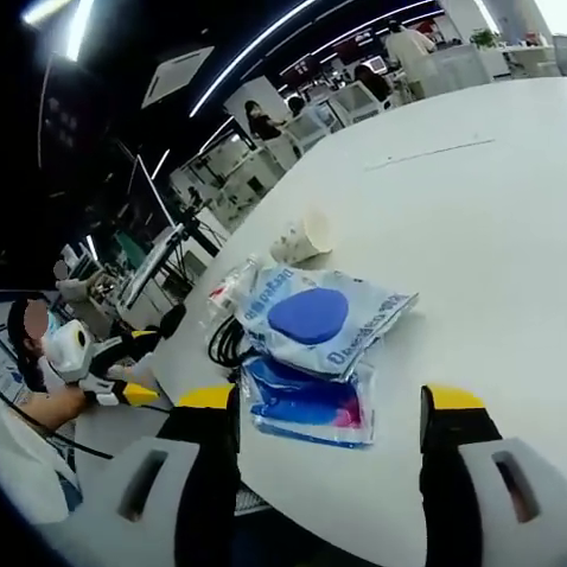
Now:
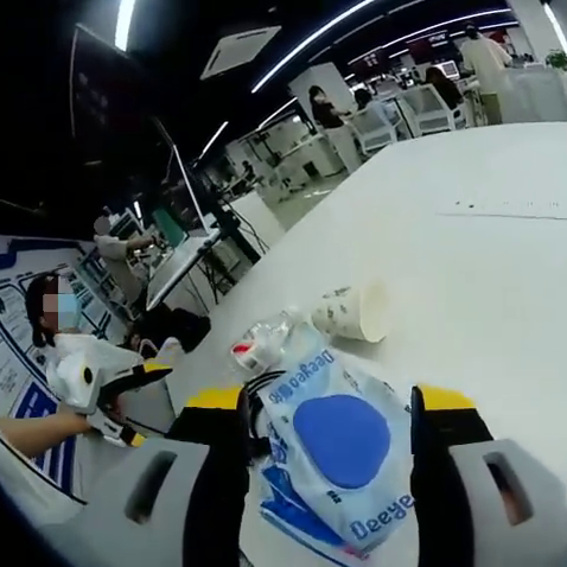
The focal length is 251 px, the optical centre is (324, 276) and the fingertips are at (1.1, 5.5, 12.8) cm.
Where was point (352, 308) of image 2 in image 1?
[299, 228]
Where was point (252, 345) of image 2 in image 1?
[225, 287]
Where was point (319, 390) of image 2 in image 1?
[285, 295]
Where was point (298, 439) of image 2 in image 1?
[274, 328]
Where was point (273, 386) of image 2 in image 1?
[246, 304]
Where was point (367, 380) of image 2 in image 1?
[322, 276]
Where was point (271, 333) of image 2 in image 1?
[239, 274]
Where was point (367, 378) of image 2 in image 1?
[322, 275]
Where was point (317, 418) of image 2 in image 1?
[286, 309]
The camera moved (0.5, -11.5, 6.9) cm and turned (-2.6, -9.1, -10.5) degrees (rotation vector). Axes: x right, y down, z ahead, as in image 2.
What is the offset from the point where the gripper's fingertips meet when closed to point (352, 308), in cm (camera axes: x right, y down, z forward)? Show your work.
Match in image 1: (299, 228)
Lens distortion: small
Without the rotation = (299, 228) rotated by (2.6, 9.1, 10.5) degrees = (349, 216)
Shift in y = 216 - 308 = -92 px
Pixels from centre = 216 - 276 = -60 px
Depth = (focal length * move down - pixels from centre * move ahead) / shift = (251 * (-11.5) - (-60) * 6.9) / (-92) = (-2886.5 - (-414)) / (-92) = -2472.5 / (-92) = 26.9 cm
Right of the camera = (x - centre x) * depth / focal length = (352 - 324) * 26.9 / 251 = 3.0 cm
Down from the camera = (y - centre y) * depth / focal length = (308 - 276) * 26.9 / 251 = 3.4 cm
From the fingertips = (right, down, depth) - fingertips = (3.0, 3.4, 26.9) - (1.1, 5.5, 12.8) = (1.9, -2.1, 14.1) cm
Between the fingers? no
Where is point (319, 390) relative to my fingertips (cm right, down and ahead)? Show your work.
Match in image 1: (285, 295)
Lens distortion: too large to triangulate
Depth by eye ~ 24.6 cm
Right of the camera ~ -0.5 cm
Down from the camera ~ 12.1 cm
From the fingertips = (right, down, depth) - fingertips = (-0.5, 12.1, 24.6) - (1.1, 5.5, 12.8) = (-1.6, 6.6, 11.8) cm
Between the fingers? no
